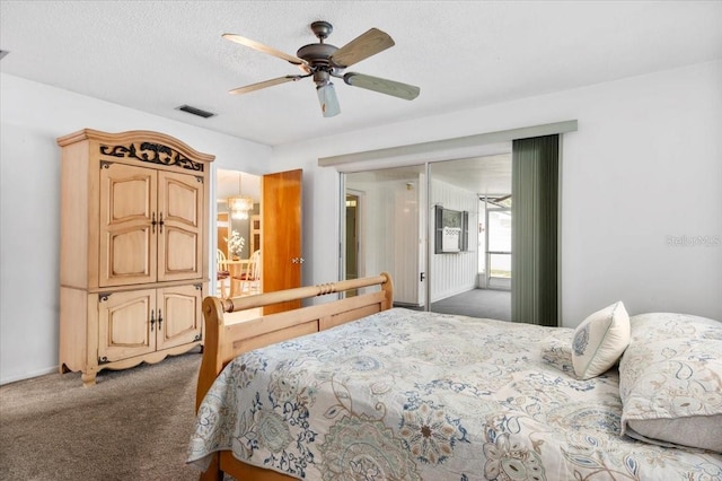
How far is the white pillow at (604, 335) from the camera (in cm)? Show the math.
Edges: (621, 301), (578, 378)
True span: about 34.5 cm
Span in the image = sqrt((621 - 578)^2 + (378 - 301)^2) = 88 px
Focal length: about 390 px
Depth = focal length * true span / span in the image = 390 * 34.5 / 88 = 152.9 cm
